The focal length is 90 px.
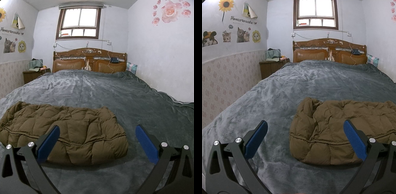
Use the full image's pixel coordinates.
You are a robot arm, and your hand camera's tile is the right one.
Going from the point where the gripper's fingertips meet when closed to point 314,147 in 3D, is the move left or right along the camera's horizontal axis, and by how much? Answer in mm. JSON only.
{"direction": "right", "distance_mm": 29}

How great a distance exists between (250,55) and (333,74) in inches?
62.77

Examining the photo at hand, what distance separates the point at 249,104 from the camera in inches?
19.28

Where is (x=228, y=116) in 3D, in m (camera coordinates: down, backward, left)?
(0.107, -0.373, 0.381)

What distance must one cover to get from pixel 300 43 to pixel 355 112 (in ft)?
6.794

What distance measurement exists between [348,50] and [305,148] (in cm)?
219.2

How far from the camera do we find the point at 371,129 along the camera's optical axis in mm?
189

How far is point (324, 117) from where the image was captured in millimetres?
287

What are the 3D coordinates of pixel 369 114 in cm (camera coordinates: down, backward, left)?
(6.3, -24.5, -24.3)

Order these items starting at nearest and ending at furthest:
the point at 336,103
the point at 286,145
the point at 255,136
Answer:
the point at 255,136 → the point at 286,145 → the point at 336,103

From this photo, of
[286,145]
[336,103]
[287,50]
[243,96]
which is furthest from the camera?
[287,50]

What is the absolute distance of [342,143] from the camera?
0.197m

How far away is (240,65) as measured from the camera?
52.12 inches

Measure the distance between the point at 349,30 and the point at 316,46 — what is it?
0.950 metres

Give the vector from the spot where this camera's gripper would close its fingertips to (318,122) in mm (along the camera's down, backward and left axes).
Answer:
(51, -148, -51)

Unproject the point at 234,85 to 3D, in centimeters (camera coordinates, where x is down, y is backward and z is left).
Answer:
(-19.0, -122.1, 107.5)

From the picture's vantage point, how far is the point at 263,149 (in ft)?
0.822

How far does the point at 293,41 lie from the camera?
73.92 inches

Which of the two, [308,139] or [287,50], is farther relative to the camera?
[287,50]

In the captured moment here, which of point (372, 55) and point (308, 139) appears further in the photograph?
point (372, 55)

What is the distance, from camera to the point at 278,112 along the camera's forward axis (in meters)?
0.430

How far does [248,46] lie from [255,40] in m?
0.281

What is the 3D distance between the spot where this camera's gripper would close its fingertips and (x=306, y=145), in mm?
120

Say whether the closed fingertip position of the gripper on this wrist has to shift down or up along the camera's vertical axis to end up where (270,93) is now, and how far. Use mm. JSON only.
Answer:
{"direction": "up", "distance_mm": 61}

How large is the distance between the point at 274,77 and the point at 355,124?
0.845m

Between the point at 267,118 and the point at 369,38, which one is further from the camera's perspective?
the point at 369,38

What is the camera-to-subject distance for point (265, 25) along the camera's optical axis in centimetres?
172.4
